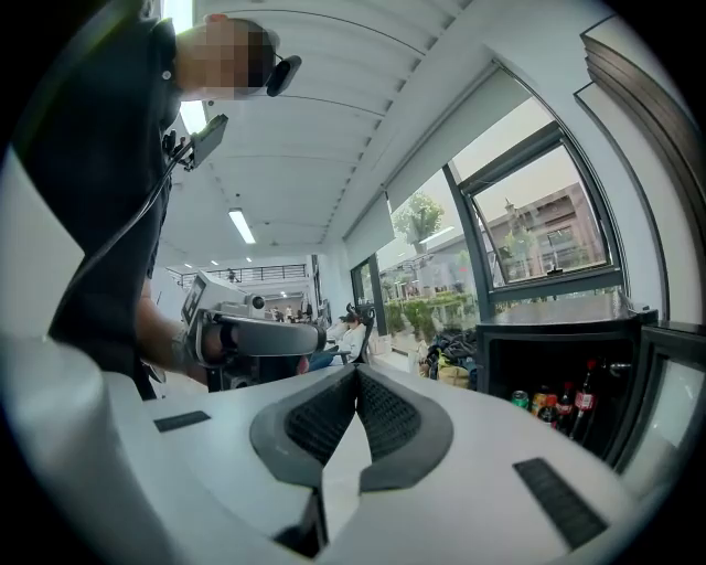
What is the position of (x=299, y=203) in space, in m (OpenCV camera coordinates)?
(-0.916, -1.328, 2.526)

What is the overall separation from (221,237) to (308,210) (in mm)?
1954

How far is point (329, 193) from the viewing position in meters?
2.426

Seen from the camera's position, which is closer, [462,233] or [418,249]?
[462,233]

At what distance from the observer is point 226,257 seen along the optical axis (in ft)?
10.826

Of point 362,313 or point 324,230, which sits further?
point 324,230

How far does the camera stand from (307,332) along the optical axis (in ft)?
0.429

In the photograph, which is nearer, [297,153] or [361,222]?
[297,153]

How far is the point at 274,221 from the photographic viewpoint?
2.846 metres

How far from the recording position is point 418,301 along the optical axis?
180.0 centimetres

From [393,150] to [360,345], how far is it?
2209mm

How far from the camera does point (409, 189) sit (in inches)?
60.84

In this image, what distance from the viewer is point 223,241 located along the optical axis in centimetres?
296.3

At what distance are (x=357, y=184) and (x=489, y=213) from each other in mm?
1665

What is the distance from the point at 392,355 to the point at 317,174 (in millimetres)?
2600

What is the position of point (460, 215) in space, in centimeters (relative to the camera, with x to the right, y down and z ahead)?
(80.4, -52.2, 110.0)

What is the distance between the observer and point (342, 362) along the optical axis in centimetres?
176.6
